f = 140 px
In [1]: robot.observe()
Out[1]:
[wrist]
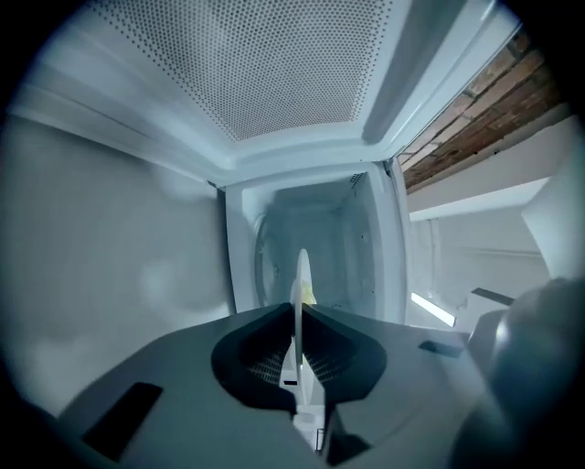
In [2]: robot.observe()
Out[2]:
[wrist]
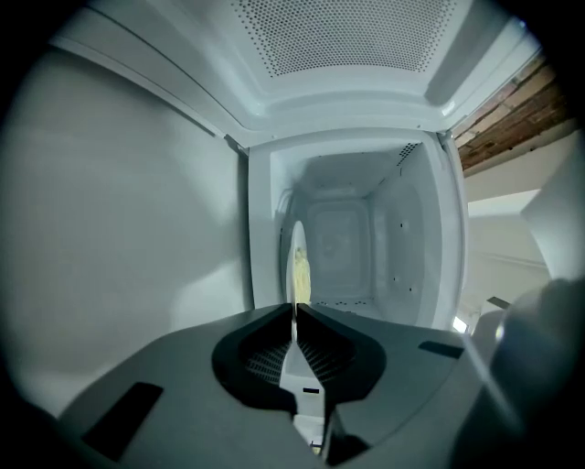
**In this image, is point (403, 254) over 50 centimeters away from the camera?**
no

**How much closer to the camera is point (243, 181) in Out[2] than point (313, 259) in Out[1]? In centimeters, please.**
26.0 centimeters

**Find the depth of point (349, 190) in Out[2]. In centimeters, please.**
around 31.5 centimeters

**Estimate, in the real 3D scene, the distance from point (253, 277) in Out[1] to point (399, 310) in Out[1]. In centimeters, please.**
around 21.7 centimeters

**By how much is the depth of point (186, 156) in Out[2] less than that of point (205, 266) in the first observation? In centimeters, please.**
6.6 centimeters

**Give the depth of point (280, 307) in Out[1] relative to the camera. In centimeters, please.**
around 9.4 centimeters

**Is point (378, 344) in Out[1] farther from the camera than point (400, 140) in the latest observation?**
no

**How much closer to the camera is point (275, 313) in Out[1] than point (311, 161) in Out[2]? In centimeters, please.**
9.6 centimeters

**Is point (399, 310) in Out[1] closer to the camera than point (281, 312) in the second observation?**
no

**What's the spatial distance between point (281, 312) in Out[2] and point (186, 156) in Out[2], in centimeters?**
around 13.7 centimeters

